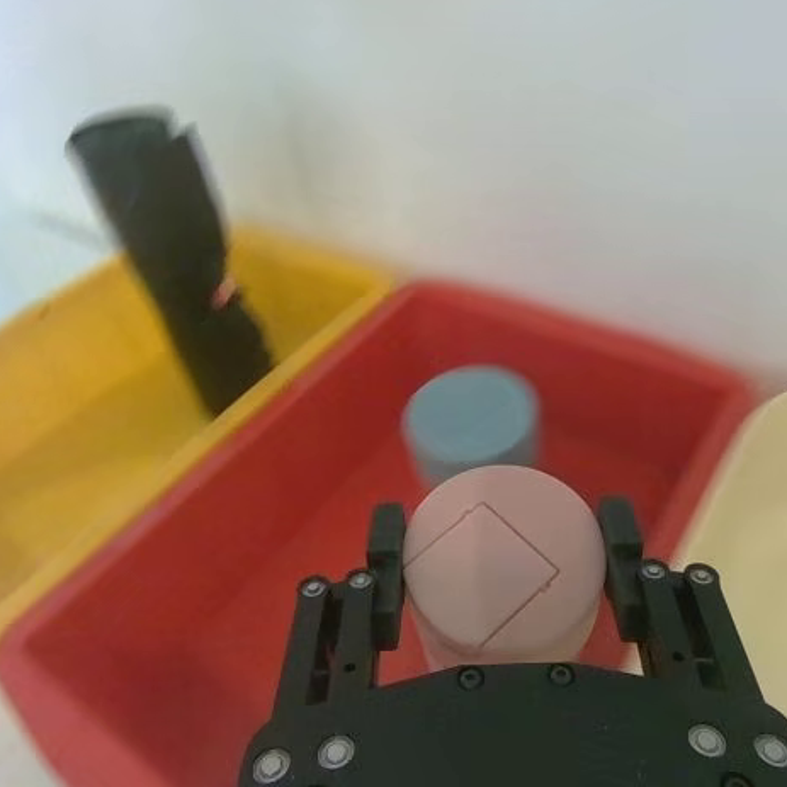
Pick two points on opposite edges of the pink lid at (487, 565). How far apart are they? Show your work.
Physical size ≈ 4.7 cm
Opposite edges: (405, 571), (605, 558)
Size in pixels = √((605 − 405)² + (571 − 558)²) = 200 px
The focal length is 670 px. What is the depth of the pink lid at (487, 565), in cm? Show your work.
Depth = focal length × physical size / size in pixels = 670 × 4.7 / 200 = 15.7 cm
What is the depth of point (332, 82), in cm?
38.3
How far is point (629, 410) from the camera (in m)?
0.350
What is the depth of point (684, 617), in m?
0.146
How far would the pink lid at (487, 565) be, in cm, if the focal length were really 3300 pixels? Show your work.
Depth = focal length × physical size / size in pixels = 3300 × 4.7 / 200 = 77.5 cm
